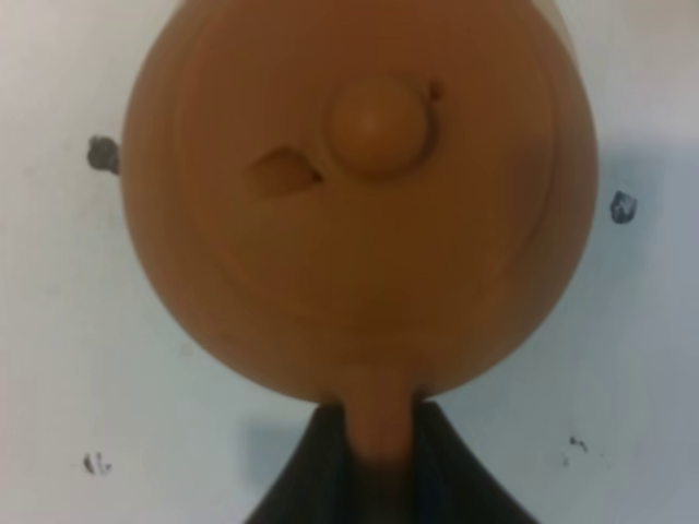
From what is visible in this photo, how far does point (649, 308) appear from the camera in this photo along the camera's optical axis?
19.8 centimetres

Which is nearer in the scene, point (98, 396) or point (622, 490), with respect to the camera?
point (98, 396)

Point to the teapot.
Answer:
[360, 186]

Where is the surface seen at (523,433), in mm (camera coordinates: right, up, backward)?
(52, -52, -204)

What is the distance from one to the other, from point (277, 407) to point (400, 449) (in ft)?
0.314

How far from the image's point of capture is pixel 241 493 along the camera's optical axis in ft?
0.649

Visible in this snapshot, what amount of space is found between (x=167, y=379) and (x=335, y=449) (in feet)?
0.333

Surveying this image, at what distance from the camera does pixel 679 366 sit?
0.670 ft

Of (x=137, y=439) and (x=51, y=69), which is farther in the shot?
(x=137, y=439)

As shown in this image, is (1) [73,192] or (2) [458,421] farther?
(2) [458,421]

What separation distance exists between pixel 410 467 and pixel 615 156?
0.122m

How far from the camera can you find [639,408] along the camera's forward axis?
0.206m

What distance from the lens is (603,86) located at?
180 millimetres

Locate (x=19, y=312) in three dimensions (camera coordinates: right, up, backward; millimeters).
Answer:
(-88, -13, -178)

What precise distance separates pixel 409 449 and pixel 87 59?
0.123 meters

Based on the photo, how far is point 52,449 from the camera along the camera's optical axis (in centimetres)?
18.8

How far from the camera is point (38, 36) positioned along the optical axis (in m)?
0.161

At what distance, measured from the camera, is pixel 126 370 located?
0.185 metres
